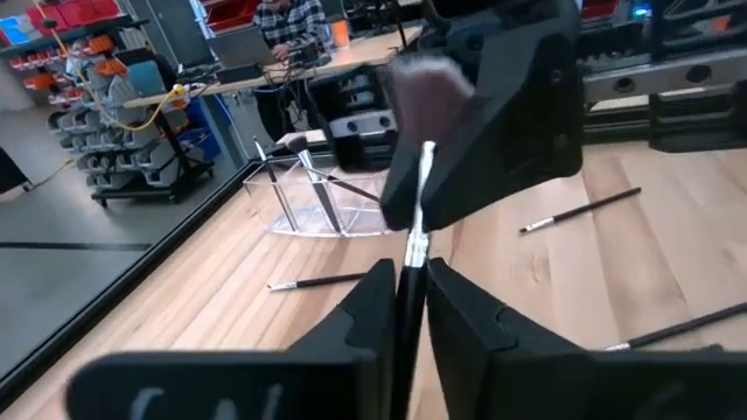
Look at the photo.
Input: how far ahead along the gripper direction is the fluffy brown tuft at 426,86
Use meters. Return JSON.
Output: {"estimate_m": 0.047}
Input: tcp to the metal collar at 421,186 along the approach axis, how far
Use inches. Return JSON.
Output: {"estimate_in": 0.5}
